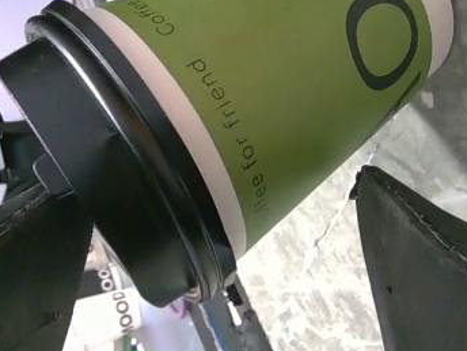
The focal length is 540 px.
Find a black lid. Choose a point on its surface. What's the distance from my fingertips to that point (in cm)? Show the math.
Where the fingertips would meet: at (227, 174), depth ≈ 14.9 cm
Black lid: at (107, 136), depth ≈ 10.5 cm
Ahead = object depth - fingertip depth = 10.5 - 14.9 = -4.4 cm
Right of the fingertips ≈ -2.2 cm
Down from the fingertips ≈ -1.3 cm
Distance = √(ahead² + right² + down²) = √((-4.4)² + (-2.2)² + (-1.3)²) = 5.1 cm
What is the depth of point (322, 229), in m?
0.28
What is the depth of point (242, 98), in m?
0.12
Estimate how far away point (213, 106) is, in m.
0.11
